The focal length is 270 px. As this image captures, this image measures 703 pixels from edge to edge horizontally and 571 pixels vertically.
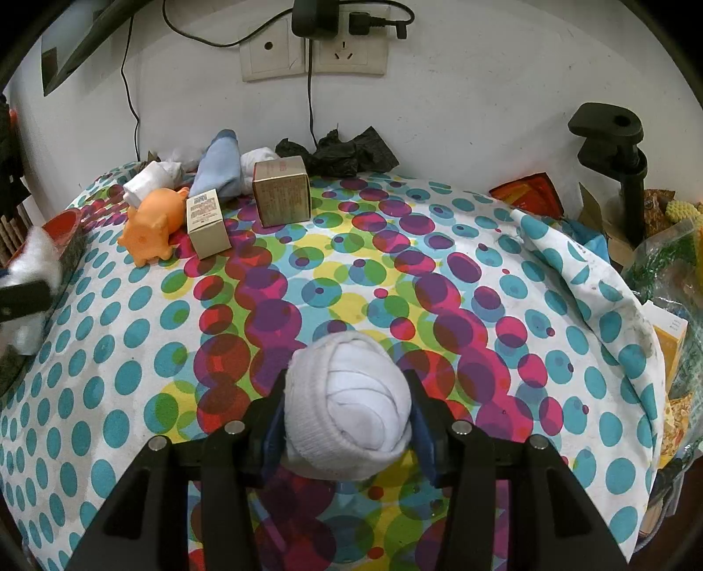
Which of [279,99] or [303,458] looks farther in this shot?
[279,99]

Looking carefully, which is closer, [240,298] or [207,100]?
[240,298]

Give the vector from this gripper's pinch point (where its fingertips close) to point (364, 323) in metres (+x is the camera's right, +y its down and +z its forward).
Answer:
(0.009, -0.025, 0.023)

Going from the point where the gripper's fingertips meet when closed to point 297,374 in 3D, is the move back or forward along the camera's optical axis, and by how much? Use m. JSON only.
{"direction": "back", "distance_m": 0.037}

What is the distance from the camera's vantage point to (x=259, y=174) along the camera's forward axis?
185 millimetres

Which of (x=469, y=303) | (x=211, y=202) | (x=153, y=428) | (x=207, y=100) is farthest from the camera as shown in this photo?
(x=207, y=100)

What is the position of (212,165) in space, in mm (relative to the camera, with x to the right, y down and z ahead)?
(-130, -133, 215)

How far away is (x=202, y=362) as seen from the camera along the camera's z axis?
5.30 inches

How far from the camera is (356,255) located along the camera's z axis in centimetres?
18.9

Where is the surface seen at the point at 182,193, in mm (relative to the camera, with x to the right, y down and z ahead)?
(-150, -100, 201)

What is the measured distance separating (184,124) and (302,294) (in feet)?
1.20

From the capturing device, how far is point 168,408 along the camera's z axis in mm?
115

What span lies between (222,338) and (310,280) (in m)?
0.07

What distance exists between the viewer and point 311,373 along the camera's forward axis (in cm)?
8.8

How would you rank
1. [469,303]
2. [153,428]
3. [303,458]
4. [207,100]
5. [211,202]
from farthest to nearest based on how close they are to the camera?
[207,100] → [211,202] → [469,303] → [153,428] → [303,458]

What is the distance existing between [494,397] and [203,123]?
1.482 feet

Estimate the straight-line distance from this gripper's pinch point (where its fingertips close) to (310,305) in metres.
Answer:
0.05

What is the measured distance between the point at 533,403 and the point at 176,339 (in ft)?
0.70

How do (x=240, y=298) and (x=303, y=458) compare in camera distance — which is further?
(x=240, y=298)

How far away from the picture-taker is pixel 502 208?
0.801 feet

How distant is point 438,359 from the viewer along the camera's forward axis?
137 millimetres

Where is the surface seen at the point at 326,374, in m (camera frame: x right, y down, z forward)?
(-0.006, 0.023, 0.085)

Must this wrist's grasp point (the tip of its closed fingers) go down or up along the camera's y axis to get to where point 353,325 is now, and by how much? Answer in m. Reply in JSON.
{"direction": "up", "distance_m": 0.024}

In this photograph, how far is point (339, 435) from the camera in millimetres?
73

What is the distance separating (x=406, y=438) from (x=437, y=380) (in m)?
0.05

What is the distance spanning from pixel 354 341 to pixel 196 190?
0.697 feet

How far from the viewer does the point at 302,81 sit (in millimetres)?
223
